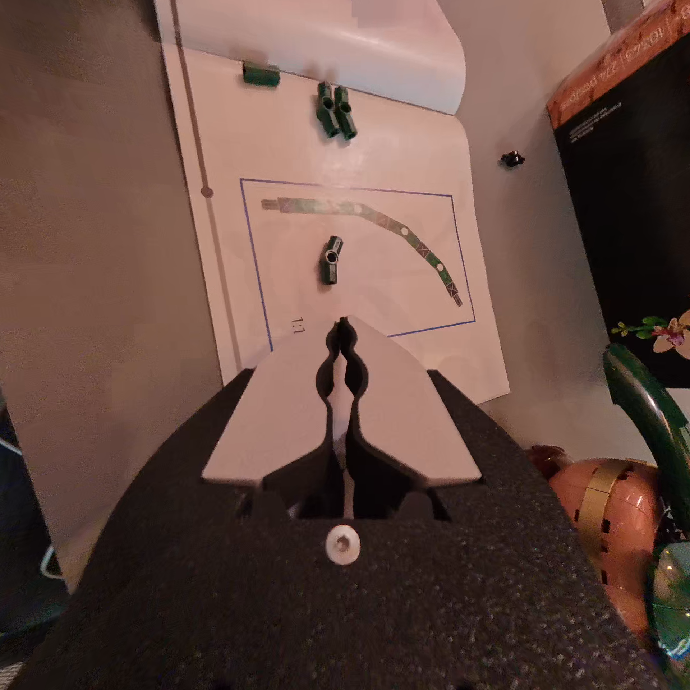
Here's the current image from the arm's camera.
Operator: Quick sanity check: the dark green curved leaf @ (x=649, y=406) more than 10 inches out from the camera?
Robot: No
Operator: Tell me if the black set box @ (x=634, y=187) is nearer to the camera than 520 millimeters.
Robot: Yes
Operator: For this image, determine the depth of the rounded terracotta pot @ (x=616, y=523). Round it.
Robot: 12 centimeters
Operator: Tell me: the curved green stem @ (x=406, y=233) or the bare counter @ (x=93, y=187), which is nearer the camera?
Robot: The bare counter
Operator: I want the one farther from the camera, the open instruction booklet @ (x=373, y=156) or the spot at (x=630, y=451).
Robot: The spot at (x=630, y=451)
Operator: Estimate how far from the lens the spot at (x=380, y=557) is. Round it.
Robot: 5 centimeters
